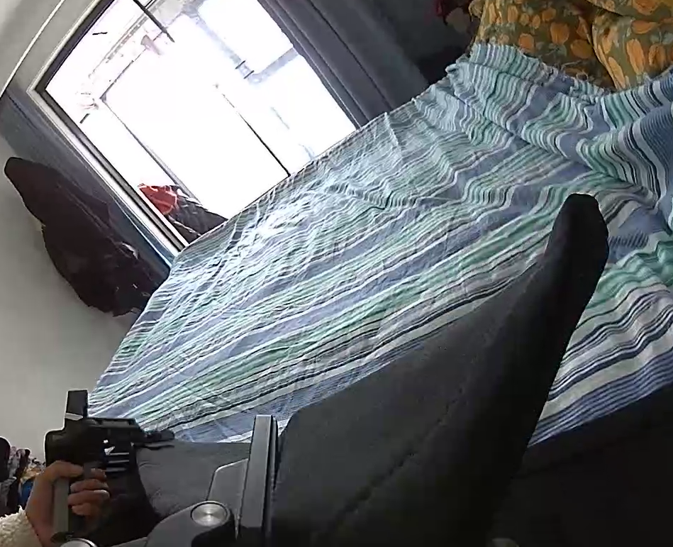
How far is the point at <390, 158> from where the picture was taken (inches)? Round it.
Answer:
47 inches
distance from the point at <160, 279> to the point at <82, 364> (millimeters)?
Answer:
879 millimeters
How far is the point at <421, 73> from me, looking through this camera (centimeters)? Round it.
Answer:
229 centimeters
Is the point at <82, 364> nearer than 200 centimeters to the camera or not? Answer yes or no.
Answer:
no
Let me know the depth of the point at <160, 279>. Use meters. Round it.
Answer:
3.10 meters
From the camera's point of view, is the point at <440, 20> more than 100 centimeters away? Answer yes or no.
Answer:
yes
